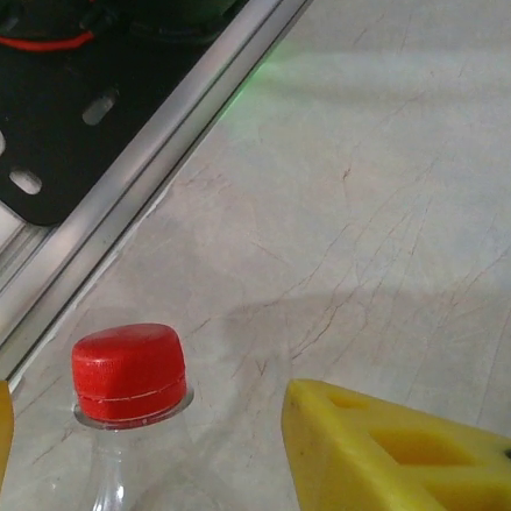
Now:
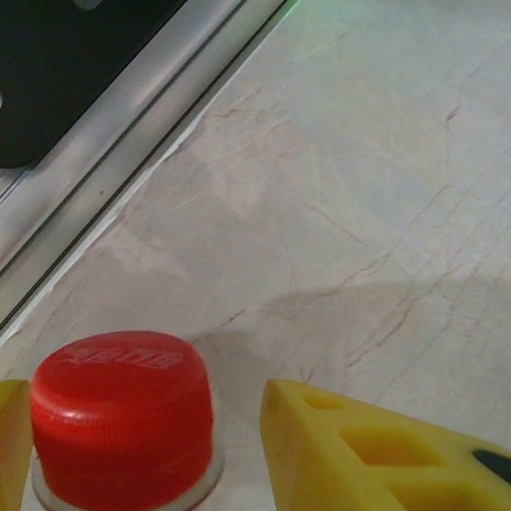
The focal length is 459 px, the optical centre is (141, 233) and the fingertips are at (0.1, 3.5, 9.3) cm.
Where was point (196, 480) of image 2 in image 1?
[176, 404]
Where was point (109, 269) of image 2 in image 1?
[114, 292]
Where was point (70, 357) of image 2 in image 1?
[92, 336]
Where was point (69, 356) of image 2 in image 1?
[92, 335]
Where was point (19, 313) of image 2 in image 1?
[54, 325]
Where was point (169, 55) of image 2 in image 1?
[145, 147]
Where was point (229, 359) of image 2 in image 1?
[203, 354]
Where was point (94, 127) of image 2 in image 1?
[99, 197]
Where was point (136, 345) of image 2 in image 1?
[133, 327]
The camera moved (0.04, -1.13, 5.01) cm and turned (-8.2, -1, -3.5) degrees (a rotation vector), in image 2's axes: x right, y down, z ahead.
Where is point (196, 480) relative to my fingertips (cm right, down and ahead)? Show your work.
Same point in image 1: (176, 404)
Lens distortion: small
Corrected for the turn = (176, 404) rotated by (8.2, 1, 3.5) degrees = (174, 335)
Shift in y = 335 - 480 = -145 px
Pixels from centre = 335 - 233 = 102 px
Depth = (focal length * move down - pixels from centre * move ahead) / shift = (459 * (-1.13) - 102 * 5.01) / (-145) = (-518.67 - 511.02) / (-145) = -1029.69 / (-145) = 7.1 cm
Right of the camera = (x - centre x) * depth / focal length = (196 - 141) * 7.1 / 459 = 0.9 cm
Down from the camera = (y - centre y) * depth / focal length = (480 - 233) * 7.1 / 459 = 3.8 cm
From the fingertips = (right, down, depth) - fingertips = (0.9, 3.8, 7.1) - (0.1, 3.5, 9.3) = (0.8, 0.3, -2.2) cm
Would closing now pinch that exact spot? yes
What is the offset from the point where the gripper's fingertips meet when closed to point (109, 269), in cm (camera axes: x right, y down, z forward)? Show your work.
Same point in image 1: (114, 292)
Lens distortion: small
Corrected for the turn = (114, 292) rotated by (8.2, 1, 3.5) degrees = (121, 225)
Shift in y = 225 - 269 = -44 px
Pixels from centre = 225 - 233 = -8 px
Depth = (focal length * move down - pixels from centre * move ahead) / shift = (459 * (-1.13) - (-8) * 5.01) / (-44) = (-518.67 - (-40.08)) / (-44) = -478.59 / (-44) = 10.9 cm
Right of the camera = (x - centre x) * depth / focal length = (109 - 141) * 10.9 / 459 = -0.8 cm
Down from the camera = (y - centre y) * depth / focal length = (269 - 233) * 10.9 / 459 = 0.9 cm
From the fingertips = (right, down, depth) - fingertips = (-0.8, 0.9, 10.9) - (0.1, 3.5, 9.3) = (-0.9, -2.6, 1.6) cm
Would closing now pinch that exact spot? no
